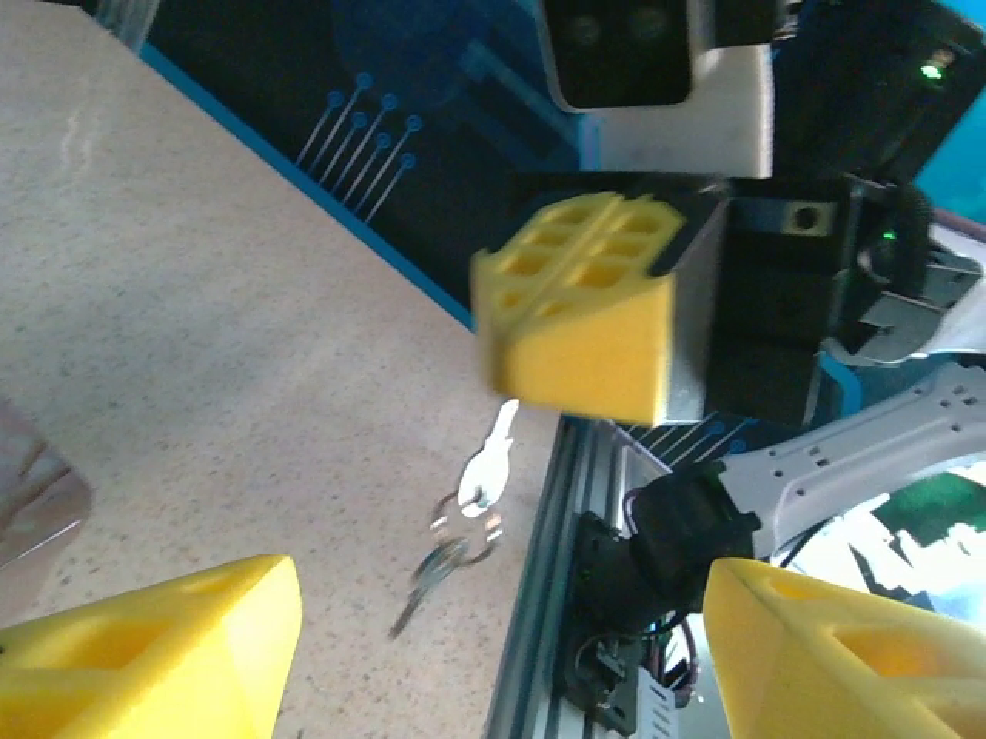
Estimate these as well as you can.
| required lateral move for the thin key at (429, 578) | left |
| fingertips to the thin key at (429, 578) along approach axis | 22.9 cm |
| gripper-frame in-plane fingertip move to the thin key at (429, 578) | left by 4.9 cm, down by 23.8 cm |
